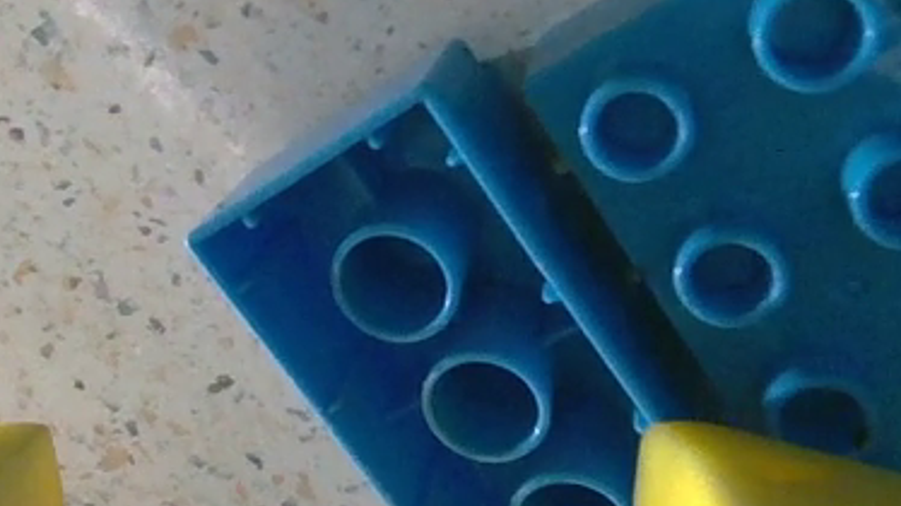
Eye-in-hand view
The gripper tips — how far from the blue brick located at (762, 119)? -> About 2.0 inches.
